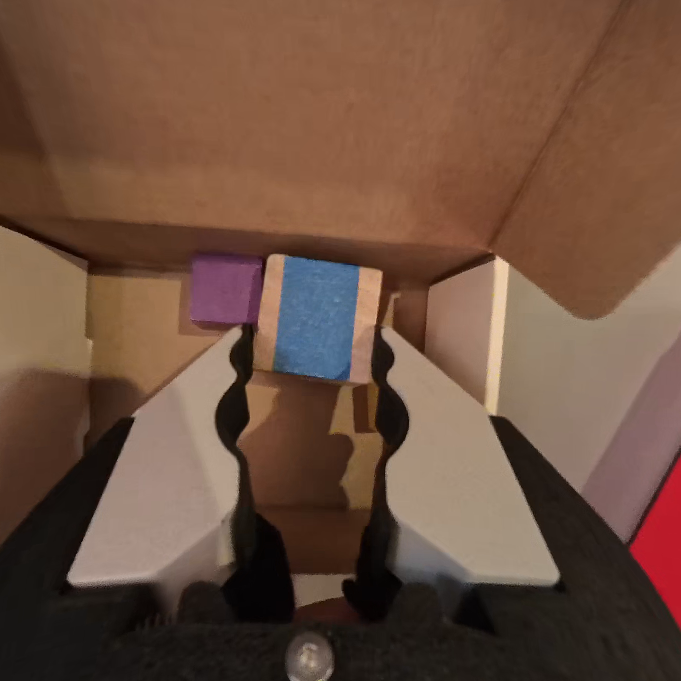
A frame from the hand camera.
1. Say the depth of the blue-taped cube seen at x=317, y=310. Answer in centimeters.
Its depth is about 13.5 cm.
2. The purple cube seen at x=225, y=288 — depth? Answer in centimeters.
That's 14.8 cm.
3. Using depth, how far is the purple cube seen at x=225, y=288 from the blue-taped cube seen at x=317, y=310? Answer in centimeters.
approx 3.7 cm
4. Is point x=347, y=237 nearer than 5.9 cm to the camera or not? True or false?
false
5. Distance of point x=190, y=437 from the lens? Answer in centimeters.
8.4 cm or so.
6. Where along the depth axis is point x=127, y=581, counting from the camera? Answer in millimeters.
Looks like 57 mm.
